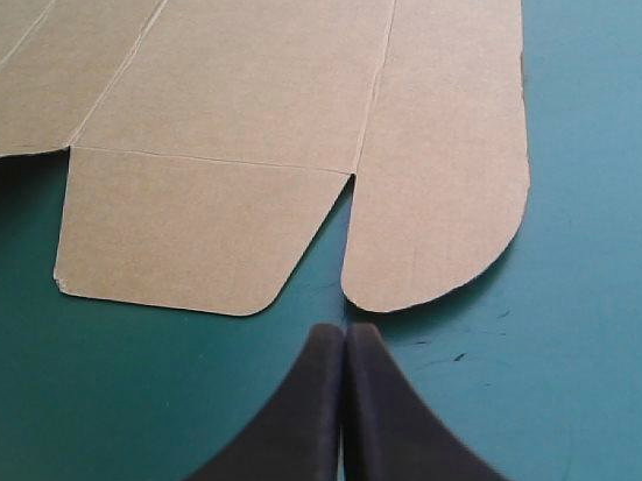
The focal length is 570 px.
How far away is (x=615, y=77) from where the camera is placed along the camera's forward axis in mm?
360

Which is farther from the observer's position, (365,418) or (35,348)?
(35,348)

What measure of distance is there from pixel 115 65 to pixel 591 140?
31.1cm

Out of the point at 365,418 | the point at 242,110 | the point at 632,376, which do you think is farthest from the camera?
the point at 242,110

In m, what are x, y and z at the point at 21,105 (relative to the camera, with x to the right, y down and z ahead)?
(-0.193, -0.088, 0.377)

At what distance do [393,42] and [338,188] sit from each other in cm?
13.8

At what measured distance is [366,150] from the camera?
0.336 m

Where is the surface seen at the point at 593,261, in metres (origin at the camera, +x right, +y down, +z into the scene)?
(0.135, 0.010, 0.285)

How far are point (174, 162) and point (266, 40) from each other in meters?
0.124

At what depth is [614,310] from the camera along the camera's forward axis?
0.269m

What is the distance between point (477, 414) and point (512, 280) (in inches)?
2.76

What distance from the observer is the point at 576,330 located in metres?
0.265

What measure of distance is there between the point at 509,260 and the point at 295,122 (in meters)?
0.153

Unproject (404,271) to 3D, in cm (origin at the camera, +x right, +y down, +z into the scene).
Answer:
(4.2, 1.6, 28.7)

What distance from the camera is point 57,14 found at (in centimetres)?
43.4

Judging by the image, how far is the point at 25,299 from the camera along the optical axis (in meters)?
0.292

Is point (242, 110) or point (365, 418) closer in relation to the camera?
point (365, 418)

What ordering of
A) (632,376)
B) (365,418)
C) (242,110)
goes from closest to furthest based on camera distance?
(365,418), (632,376), (242,110)

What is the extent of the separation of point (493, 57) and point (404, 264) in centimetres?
17.9

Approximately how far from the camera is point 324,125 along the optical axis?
0.350 meters

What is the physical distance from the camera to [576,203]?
30.6 centimetres

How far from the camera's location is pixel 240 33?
40.9 cm
